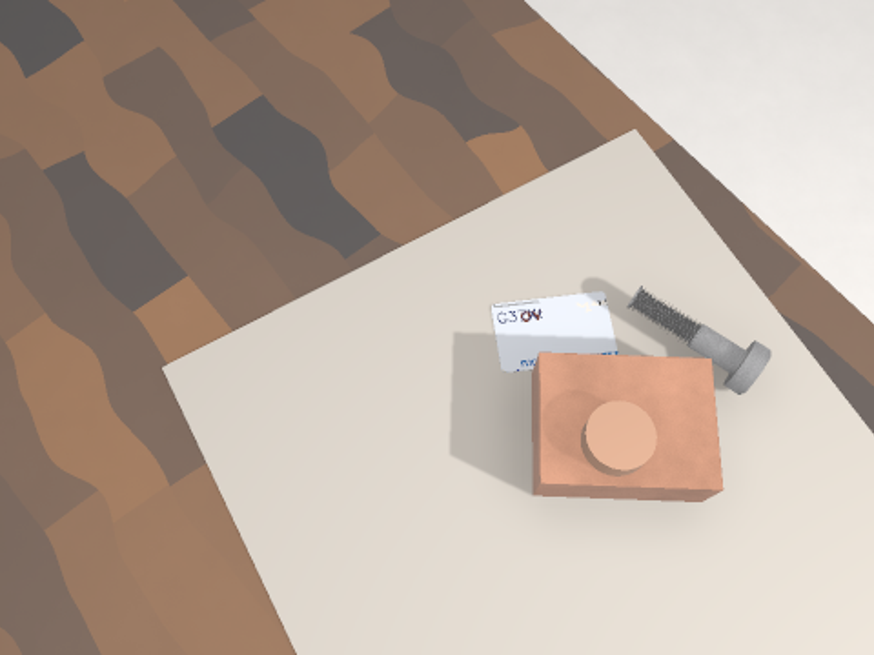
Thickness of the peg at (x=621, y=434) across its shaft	4 centimetres
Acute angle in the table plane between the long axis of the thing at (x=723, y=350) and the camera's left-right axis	36°
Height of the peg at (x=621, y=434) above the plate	2 centimetres
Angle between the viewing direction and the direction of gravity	21°
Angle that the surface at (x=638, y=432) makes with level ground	0°
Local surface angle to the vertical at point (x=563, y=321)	90°
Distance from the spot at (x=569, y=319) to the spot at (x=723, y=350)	11 centimetres
